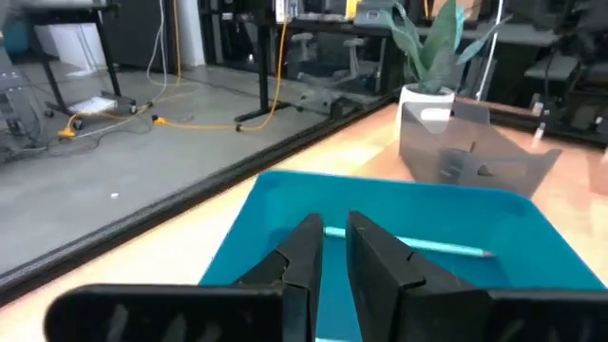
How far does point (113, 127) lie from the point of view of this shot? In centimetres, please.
Roughly 283.1 centimetres.
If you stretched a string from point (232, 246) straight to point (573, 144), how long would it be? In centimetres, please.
Straight line: 64.8 centimetres.
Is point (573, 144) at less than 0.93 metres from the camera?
yes
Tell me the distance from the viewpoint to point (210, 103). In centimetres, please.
Close to 353.3 centimetres.
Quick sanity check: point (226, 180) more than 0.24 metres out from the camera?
yes
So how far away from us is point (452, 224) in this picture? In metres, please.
Looks like 0.312 metres.
